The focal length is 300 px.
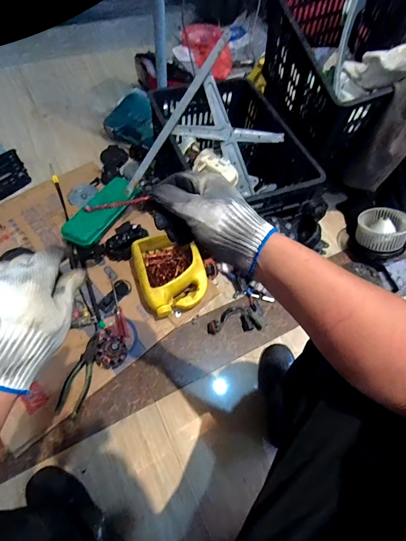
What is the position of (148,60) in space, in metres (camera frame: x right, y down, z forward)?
(-0.226, -0.871, 1.250)

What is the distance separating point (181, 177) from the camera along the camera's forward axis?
0.329 metres

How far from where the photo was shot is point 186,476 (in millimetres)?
670

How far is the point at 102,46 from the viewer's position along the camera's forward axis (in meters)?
1.548

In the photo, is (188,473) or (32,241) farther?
(32,241)

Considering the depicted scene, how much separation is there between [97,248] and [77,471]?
55.2 cm

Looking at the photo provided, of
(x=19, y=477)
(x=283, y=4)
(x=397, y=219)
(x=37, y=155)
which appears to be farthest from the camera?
(x=37, y=155)

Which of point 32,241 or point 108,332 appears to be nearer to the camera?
point 108,332

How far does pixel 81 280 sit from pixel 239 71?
1.281 meters

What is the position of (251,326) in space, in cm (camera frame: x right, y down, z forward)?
(13.6, 15.8, 85.0)

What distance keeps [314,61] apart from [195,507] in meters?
1.073

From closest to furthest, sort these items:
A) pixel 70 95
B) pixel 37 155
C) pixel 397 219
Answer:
pixel 397 219, pixel 37 155, pixel 70 95

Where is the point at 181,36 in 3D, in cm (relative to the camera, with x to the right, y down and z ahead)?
(-9.7, -103.0, 132.7)

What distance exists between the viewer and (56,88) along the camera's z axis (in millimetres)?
1364

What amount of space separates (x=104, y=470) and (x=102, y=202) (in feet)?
2.403

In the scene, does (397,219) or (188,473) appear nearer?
(188,473)

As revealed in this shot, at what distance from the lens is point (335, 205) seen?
3.720ft

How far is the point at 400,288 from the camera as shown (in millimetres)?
871

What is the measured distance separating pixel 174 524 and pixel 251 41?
5.666ft

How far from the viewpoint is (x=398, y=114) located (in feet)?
2.450

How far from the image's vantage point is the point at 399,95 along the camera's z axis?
714mm

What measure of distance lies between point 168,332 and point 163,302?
0.091 m

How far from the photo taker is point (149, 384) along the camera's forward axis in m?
0.764
